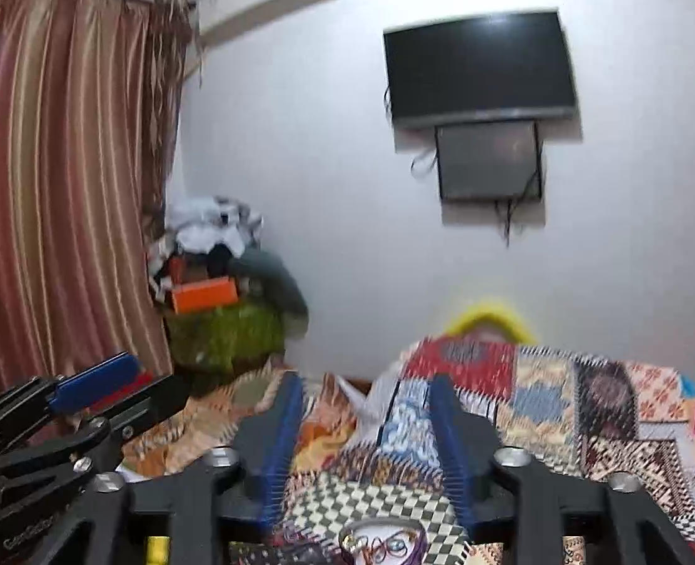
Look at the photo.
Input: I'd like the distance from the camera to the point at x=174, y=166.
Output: approximately 2.07 m
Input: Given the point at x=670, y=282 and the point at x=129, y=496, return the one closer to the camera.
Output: the point at x=129, y=496
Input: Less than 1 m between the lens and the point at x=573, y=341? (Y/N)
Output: N
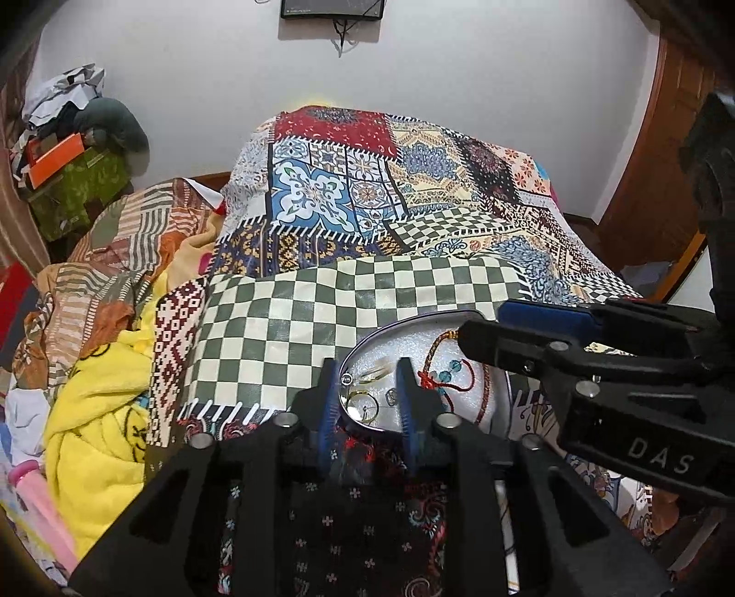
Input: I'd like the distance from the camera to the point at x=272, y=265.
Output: approximately 0.32 m
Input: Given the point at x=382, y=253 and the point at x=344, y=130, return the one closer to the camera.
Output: the point at x=382, y=253
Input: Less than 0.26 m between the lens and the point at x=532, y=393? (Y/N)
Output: Y
